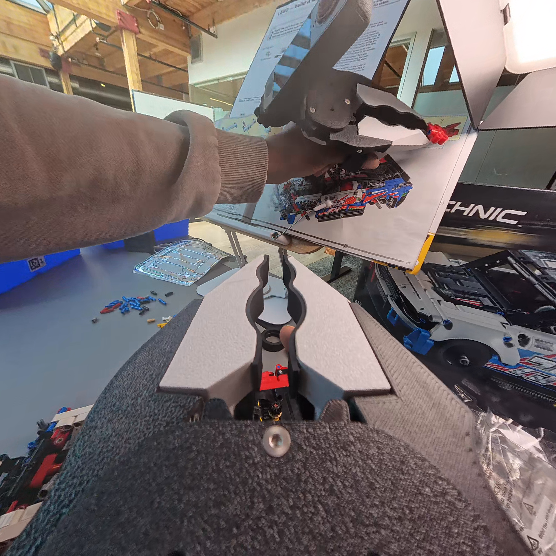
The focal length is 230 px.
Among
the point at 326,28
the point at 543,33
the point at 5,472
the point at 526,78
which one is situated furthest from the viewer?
the point at 526,78

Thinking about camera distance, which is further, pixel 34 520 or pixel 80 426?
pixel 80 426

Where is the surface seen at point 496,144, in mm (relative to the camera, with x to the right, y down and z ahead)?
(2414, -1476, 2581)

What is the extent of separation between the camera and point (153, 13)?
13.467 feet

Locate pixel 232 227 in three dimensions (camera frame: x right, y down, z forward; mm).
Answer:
(-83, -92, 421)

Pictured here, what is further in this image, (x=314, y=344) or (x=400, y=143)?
(x=400, y=143)

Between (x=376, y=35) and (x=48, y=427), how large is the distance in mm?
617

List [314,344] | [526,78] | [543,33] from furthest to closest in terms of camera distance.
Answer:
1. [526,78]
2. [543,33]
3. [314,344]

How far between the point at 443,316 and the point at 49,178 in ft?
1.412

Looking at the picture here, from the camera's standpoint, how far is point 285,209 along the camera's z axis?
0.358 metres

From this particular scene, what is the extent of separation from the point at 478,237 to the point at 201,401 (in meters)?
0.326

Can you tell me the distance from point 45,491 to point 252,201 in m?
0.332

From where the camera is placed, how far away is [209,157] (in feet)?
0.800

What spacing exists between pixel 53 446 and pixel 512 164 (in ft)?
12.630

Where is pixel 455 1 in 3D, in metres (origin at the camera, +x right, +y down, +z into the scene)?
(0.138, -0.215, 0.181)

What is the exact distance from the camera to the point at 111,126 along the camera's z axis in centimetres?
19.6

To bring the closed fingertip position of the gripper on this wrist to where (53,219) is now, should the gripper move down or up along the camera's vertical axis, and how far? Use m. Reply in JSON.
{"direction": "up", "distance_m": 0.034}

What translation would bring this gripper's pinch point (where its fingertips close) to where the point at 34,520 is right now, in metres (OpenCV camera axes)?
(-0.044, 0.058, -0.110)

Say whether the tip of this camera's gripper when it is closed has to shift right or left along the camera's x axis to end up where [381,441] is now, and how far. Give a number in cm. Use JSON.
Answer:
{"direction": "right", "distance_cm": 2.2}

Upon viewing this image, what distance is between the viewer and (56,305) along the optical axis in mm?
431

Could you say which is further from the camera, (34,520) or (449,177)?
(449,177)

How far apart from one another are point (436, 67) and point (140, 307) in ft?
14.269

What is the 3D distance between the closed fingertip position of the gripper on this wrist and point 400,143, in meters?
0.212

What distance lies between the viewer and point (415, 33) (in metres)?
2.698

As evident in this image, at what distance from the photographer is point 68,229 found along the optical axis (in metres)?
0.203

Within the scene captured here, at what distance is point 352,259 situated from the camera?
2670mm

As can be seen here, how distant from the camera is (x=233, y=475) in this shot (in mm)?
45
